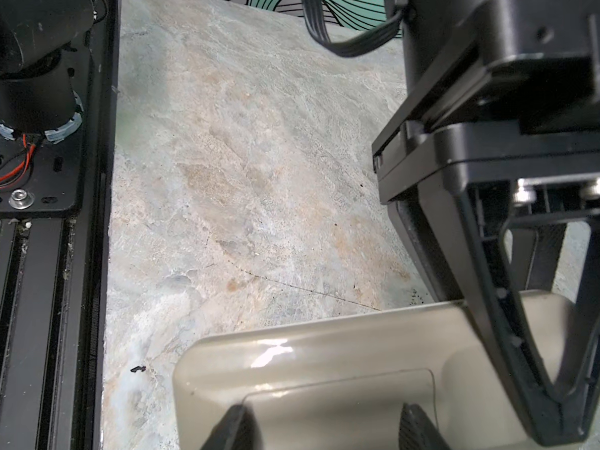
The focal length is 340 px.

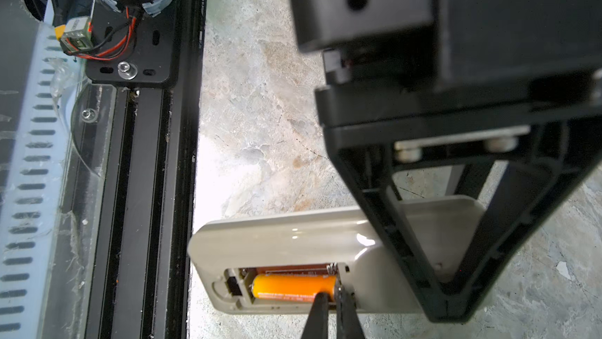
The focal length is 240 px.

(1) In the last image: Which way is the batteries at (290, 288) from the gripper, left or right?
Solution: Left
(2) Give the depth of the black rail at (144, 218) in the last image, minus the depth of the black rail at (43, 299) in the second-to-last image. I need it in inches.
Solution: -1.6 inches
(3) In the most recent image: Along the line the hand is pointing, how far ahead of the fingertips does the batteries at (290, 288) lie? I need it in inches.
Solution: 0.4 inches
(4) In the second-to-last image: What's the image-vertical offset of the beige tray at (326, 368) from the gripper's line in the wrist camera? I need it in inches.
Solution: 0.4 inches up
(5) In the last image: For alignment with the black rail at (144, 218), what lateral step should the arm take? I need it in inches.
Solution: 6.3 inches to the left
